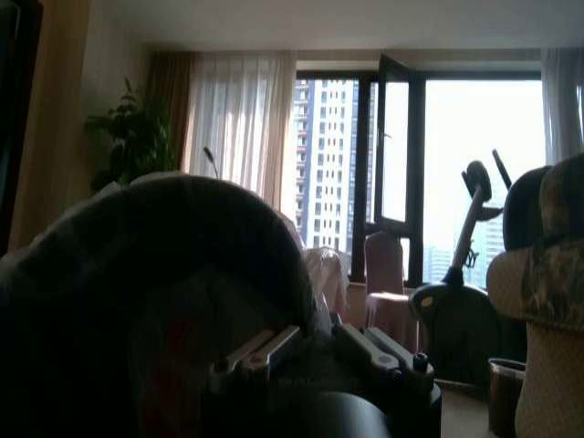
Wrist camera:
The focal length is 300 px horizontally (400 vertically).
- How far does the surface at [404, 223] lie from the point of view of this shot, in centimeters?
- about 324.8 cm
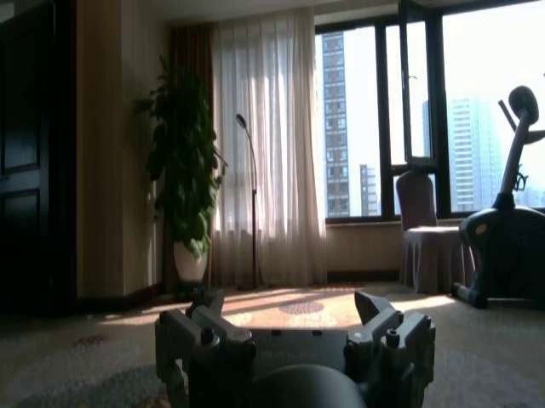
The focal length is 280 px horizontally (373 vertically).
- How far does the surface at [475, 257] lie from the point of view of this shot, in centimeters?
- about 222.0 cm
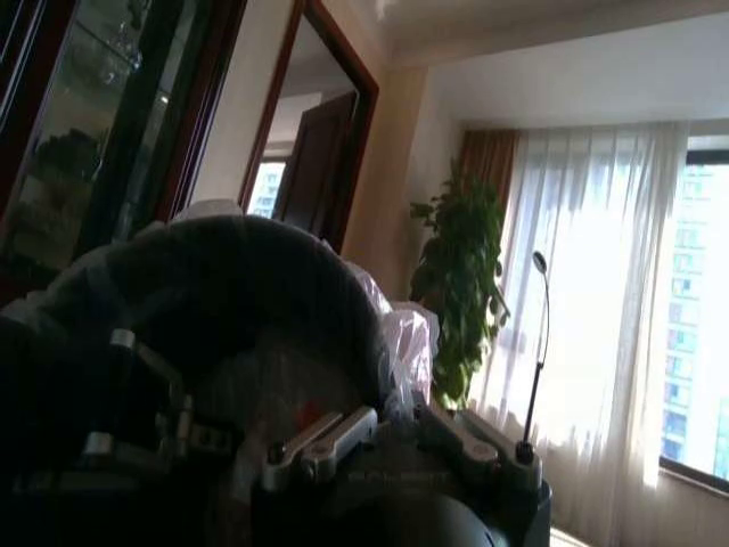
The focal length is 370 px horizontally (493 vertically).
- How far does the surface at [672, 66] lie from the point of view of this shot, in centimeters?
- about 244.4 cm
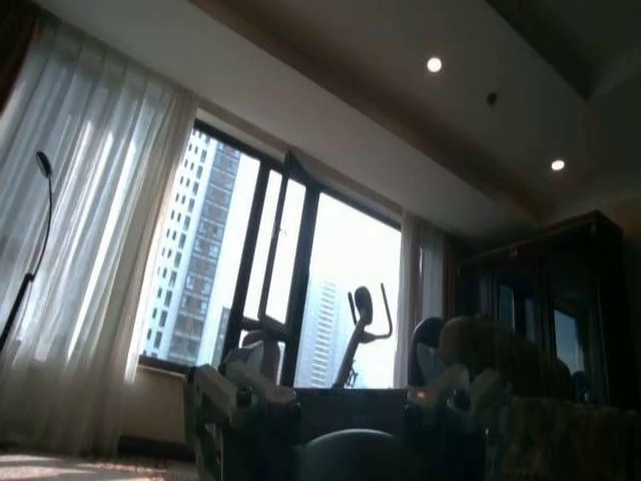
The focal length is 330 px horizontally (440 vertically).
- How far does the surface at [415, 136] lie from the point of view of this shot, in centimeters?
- about 306.9 cm
